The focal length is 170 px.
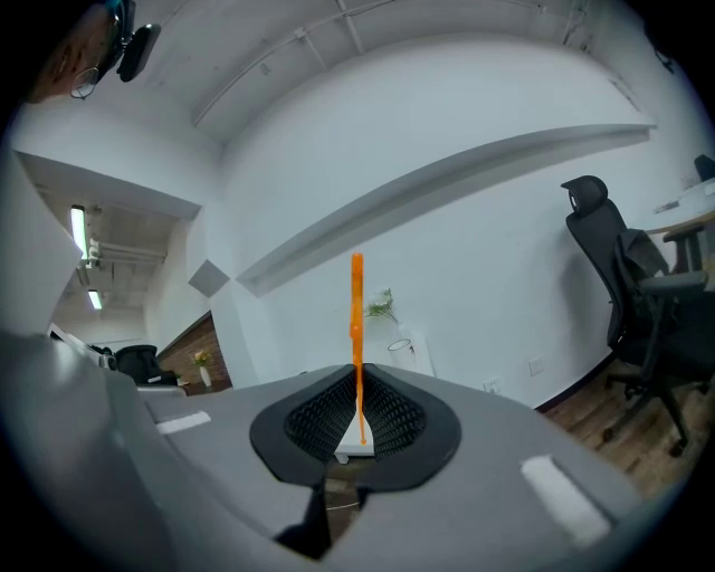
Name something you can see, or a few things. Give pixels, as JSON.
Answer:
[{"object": "orange star stick", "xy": [355, 314]}]

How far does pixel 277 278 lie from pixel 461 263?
1.091 m

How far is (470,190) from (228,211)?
5.408 feet

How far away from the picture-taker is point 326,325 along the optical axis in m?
0.938

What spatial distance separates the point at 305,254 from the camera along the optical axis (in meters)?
1.000

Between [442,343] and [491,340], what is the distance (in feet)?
0.779

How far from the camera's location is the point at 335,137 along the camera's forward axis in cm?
79.3

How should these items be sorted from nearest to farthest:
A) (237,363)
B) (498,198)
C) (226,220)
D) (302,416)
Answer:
(302,416), (498,198), (237,363), (226,220)

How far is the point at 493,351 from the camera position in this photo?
0.652m

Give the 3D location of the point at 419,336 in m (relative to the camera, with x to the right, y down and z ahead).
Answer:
(0.294, 0.262, 0.772)

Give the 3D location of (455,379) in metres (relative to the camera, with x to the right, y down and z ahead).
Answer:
(0.479, 0.479, 0.704)

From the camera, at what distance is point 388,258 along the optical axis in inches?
32.89

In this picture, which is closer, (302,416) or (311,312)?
(302,416)

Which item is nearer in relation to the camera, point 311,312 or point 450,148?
point 450,148

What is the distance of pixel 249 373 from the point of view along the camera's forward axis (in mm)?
906

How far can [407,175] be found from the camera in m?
0.676

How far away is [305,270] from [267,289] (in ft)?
1.167

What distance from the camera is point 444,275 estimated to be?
745 millimetres
